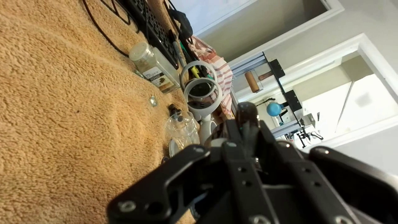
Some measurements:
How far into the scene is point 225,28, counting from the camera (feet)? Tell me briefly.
I'd estimate 12.9 feet.

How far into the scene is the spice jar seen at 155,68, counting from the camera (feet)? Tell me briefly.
I'd estimate 1.3 feet.

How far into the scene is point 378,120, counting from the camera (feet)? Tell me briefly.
I'd estimate 8.6 feet.

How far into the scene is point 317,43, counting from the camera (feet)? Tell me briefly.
I'd estimate 10.0 feet.

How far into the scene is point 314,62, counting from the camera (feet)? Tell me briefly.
I'd estimate 9.7 feet.

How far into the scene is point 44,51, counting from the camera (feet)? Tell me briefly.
I'd estimate 0.7 feet.

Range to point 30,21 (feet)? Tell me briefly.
About 0.8 feet from the camera.

